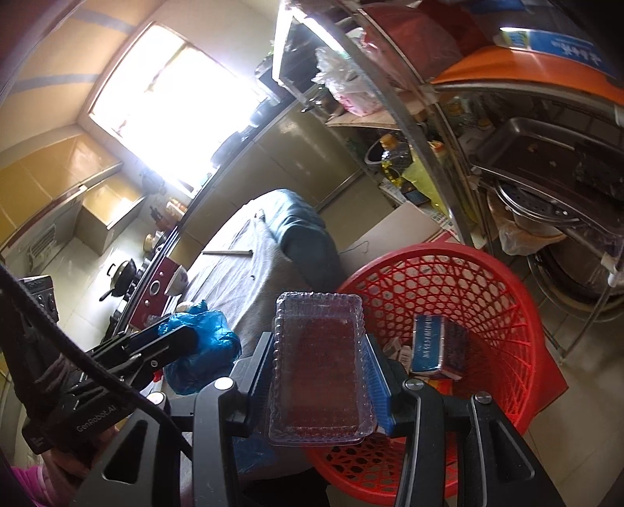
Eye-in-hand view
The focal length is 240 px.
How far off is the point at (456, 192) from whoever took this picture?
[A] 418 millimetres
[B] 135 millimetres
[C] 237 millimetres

[A]

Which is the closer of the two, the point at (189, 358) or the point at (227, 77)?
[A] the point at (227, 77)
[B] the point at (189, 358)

[B]

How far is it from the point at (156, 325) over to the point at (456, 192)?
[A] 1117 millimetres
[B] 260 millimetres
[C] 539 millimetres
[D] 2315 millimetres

[C]

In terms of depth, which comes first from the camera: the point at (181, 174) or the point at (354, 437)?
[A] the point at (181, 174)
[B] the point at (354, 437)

[B]

